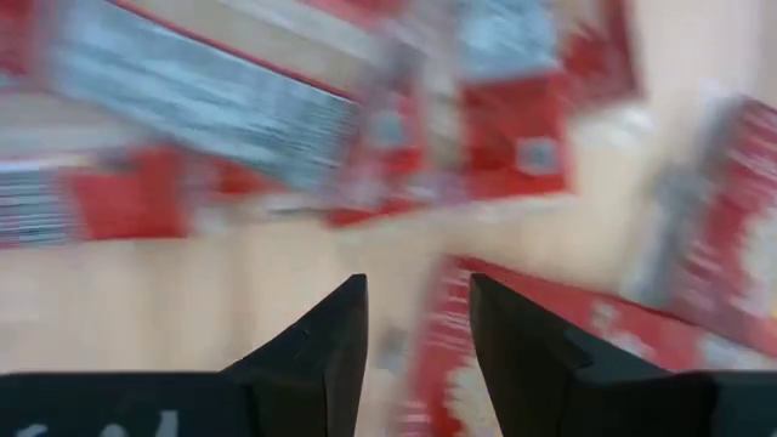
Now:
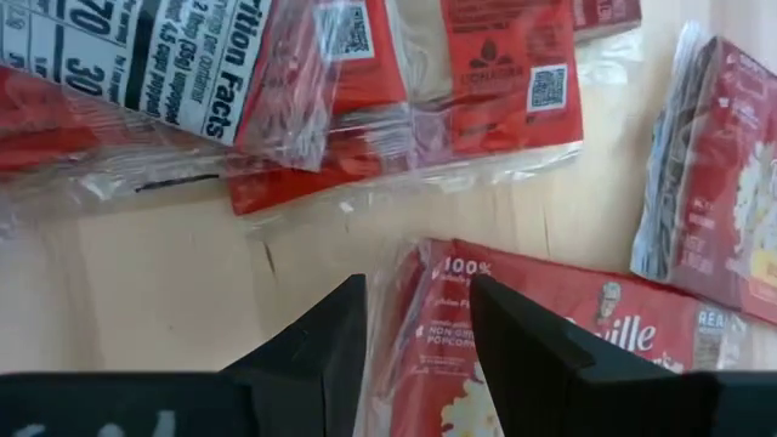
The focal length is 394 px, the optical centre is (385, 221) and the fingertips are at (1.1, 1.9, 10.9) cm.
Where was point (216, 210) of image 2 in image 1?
[319, 228]
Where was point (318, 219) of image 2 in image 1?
[381, 236]
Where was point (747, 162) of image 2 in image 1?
[764, 213]
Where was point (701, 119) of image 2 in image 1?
[716, 173]
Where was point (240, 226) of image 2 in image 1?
[333, 238]
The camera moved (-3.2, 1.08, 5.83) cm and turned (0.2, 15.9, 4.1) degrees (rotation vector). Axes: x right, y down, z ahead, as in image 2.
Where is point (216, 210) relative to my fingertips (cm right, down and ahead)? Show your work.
Same point in image 1: (319, 228)
Lens distortion: small
Without the rotation = (319, 228) rotated by (-0.2, -15.9, -4.1) degrees = (199, 239)
Disparity in y = 239 - 210 = 29 px
Pixels from centre = 239 - 221 = 18 px
Depth = (focal length * move down - pixels from centre * move ahead) / disparity = (394 * 1.08 - 18 * 5.83) / 29 = (425.52 - 104.94) / 29 = 320.58 / 29 = 11.1 cm
Right of the camera = (x - centre x) * depth / focal length = (216 - 385) * 11.1 / 394 = -4.8 cm
Down from the camera = (y - centre y) * depth / focal length = (210 - 221) * 11.1 / 394 = -0.3 cm
From the fingertips = (right, down, depth) - fingertips = (-4.8, -0.3, 11.1) - (1.1, 1.9, 10.9) = (-5.9, -2.2, 0.2) cm
Between the fingers? no
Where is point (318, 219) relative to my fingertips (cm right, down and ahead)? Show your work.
Same point in image 1: (381, 236)
Lens distortion: small
Without the rotation = (381, 236) rotated by (-0.2, -15.9, -4.1) degrees = (270, 242)
Disparity in x = 270 - 318 = -48 px
Pixels from centre = 270 - 385 = -115 px
Depth = (focal length * move right - pixels from centre * move ahead) / disparity = (394 * (-3.2) - (-115) * 5.83) / (-48) = (-1260.8 - (-670.45)) / (-48) = -590.35 / (-48) = 12.3 cm
Right of the camera = (x - centre x) * depth / focal length = (318 - 385) * 12.3 / 394 = -2.1 cm
Down from the camera = (y - centre y) * depth / focal length = (219 - 221) * 12.3 / 394 = -0.1 cm
From the fingertips = (right, down, depth) - fingertips = (-2.1, -0.1, 12.3) - (1.1, 1.9, 10.9) = (-3.2, -2.0, 1.4) cm
Between the fingers? no
